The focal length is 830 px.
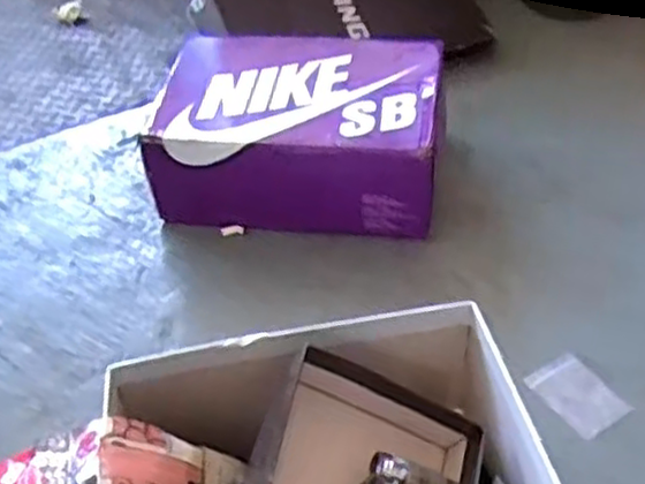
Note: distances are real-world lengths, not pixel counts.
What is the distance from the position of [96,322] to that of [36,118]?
39.4cm

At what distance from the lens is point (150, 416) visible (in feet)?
2.045

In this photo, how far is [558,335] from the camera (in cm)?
81.8

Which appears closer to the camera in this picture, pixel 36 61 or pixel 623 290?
pixel 623 290

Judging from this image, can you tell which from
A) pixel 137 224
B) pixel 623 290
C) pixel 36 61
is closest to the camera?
pixel 623 290

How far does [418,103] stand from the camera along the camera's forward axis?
2.998 ft

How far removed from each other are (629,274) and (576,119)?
0.285 metres

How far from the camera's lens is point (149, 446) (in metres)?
0.579

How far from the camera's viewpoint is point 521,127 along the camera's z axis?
1075mm

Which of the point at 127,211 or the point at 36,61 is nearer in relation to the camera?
the point at 127,211

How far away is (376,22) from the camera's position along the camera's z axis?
120.2 centimetres

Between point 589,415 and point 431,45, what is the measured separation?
479 millimetres

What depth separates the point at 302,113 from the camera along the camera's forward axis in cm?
91.2

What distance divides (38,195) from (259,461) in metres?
0.573

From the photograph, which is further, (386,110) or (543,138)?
(543,138)

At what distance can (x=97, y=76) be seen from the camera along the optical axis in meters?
1.194

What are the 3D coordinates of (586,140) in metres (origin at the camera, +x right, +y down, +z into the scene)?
(0.336, -0.130, 1.062)

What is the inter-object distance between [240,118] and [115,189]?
8.11 inches

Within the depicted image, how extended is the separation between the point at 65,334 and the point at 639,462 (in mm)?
557

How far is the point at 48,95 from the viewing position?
3.805 ft

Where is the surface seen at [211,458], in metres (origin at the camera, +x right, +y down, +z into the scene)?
(-0.083, 0.160, 0.620)

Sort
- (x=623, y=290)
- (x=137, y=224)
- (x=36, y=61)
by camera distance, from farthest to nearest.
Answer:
1. (x=36, y=61)
2. (x=137, y=224)
3. (x=623, y=290)

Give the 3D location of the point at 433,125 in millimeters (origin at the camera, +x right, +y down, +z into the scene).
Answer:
(118, -124, 884)
